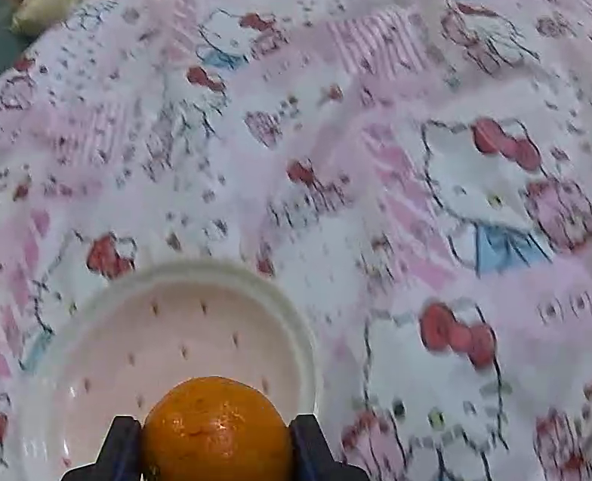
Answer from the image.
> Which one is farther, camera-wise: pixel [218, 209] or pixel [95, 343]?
It would be pixel [218, 209].
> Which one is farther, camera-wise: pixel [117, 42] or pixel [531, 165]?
It would be pixel [117, 42].
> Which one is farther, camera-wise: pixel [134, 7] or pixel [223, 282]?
It would be pixel [134, 7].
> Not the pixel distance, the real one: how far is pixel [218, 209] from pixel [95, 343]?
Around 132 millimetres, point to point.
